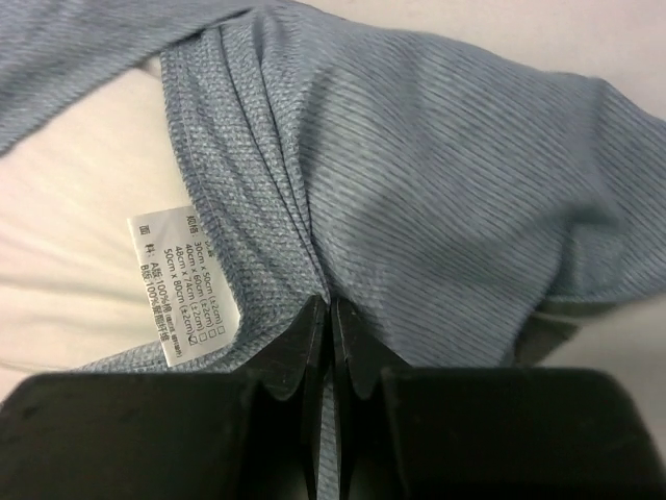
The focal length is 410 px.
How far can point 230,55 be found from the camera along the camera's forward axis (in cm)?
18.3

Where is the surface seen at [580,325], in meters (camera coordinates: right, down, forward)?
(0.127, 0.039, 0.207)

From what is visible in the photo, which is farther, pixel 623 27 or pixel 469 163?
pixel 623 27

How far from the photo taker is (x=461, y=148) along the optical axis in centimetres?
16.3

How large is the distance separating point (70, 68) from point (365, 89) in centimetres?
15.9

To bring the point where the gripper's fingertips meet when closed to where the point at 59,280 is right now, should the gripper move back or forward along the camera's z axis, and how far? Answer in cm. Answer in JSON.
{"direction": "forward", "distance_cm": 4.5}

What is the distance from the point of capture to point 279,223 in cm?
15.1

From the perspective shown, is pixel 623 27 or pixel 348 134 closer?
pixel 348 134

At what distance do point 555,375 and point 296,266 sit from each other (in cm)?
12.0

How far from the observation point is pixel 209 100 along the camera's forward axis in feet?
0.586

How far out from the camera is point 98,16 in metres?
0.206

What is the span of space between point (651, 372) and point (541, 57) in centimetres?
17.9

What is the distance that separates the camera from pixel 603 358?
0.204 m

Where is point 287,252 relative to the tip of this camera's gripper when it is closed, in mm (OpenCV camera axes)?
(-13, -17, 0)

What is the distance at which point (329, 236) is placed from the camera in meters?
0.143

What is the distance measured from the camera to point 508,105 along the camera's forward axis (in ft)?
0.538

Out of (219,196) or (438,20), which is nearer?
(219,196)

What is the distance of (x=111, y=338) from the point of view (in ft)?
0.609

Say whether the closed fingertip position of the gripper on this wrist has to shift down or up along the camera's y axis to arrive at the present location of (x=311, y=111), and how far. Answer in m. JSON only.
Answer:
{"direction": "up", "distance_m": 0.071}

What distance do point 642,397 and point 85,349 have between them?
0.876 feet

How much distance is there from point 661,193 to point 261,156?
16.6cm

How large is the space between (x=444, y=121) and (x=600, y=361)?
14.7 cm

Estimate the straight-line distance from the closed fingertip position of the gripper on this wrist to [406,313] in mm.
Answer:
30

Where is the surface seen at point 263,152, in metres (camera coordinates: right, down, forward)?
(-0.027, -0.038, 0.163)

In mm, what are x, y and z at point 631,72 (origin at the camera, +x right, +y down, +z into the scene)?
(162, -95, 219)
